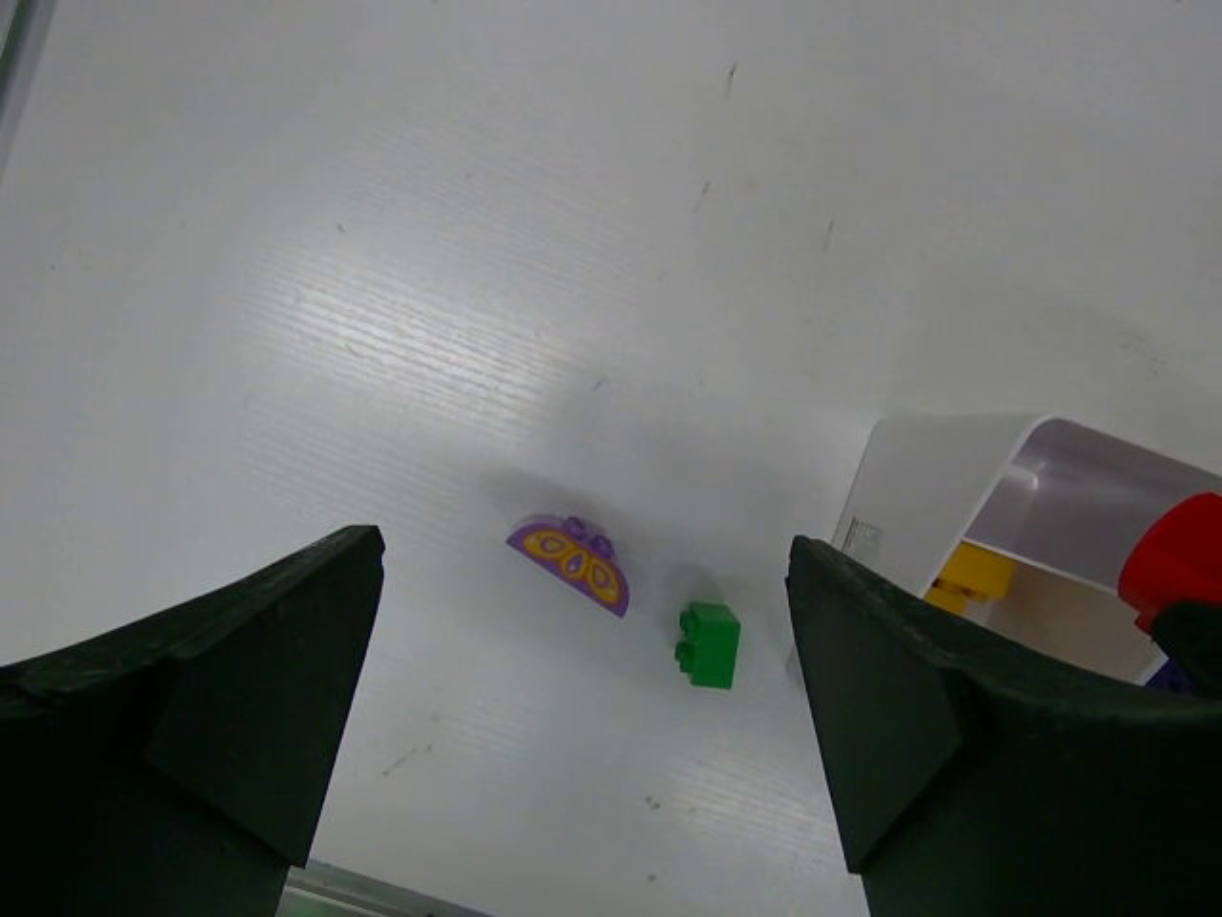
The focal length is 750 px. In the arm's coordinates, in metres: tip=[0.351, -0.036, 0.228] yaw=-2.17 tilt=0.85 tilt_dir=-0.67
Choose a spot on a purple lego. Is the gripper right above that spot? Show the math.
Purple lego: at (575, 553)
Going straight down, the gripper lands at: (561, 484)
Offset right in the image ≈ 0.006 m
Offset up in the image ≈ -0.029 m
Image right, in the arm's axes = (cos(yaw), sin(yaw)) = (cos(-2.17), sin(-2.17)) = (-0.564, -0.826)
Image up, in the arm's axes = (-sin(yaw), cos(yaw)) = (0.826, -0.564)
Move = offset right * image right + offset up * image up = 0.006 * (-0.564, -0.826) + (-0.029) * (0.826, -0.564) = (-0.027, 0.011) m
Target = tip + move = (0.351, -0.036) + (-0.027, 0.011) = (0.324, -0.025) m
Length of the move = sqrt((-0.027)^2 + 0.011^2) = 0.029 m
Lined up (within 0.02 m)? 0.029 >= 0.02, so no
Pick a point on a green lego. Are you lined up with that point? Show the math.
Green lego: at (707, 650)
Going straight down, the gripper lands at: (561, 484)
Offset right in the image ≈ 0.066 m
Offset up in the image ≈ -0.074 m
Image right, in the arm's axes = (cos(yaw), sin(yaw)) = (cos(-2.17), sin(-2.17)) = (-0.564, -0.826)
Image up, in the arm's axes = (-sin(yaw), cos(yaw)) = (0.826, -0.564)
Move = offset right * image right + offset up * image up = 0.066 * (-0.564, -0.826) + (-0.074) * (0.826, -0.564) = (-0.098, -0.013) m
Target = tip + move = (0.351, -0.036) + (-0.098, -0.013) = (0.253, -0.049) m
Length of the move = sqrt((-0.098)^2 + (-0.013)^2) = 0.099 m
Lined up (within 0.02 m)? 0.099 >= 0.02, so no
